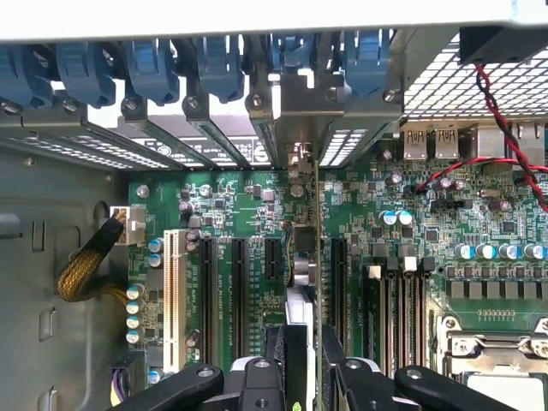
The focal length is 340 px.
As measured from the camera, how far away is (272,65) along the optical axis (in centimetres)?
10.2

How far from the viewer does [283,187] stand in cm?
21.5

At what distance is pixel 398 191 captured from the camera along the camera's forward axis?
210mm

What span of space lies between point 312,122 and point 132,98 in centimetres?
5.9

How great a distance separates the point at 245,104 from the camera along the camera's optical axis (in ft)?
0.349

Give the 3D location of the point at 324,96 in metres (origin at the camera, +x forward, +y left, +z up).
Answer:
(0.102, -0.016, 0.034)

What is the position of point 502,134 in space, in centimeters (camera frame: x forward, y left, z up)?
(17.9, -12.3, 4.0)

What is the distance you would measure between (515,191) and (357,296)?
0.382ft

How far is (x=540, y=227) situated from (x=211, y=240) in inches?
7.98

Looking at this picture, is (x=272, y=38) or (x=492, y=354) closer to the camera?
(x=272, y=38)

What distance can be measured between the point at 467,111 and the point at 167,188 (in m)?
0.177

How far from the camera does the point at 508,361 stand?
0.198m

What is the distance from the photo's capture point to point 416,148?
194mm

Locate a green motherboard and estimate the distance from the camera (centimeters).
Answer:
(241,215), 21.6 centimeters

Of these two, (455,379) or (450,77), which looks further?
(455,379)

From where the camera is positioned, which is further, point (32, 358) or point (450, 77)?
point (32, 358)

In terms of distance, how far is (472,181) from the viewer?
206mm

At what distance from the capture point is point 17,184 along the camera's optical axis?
142 millimetres
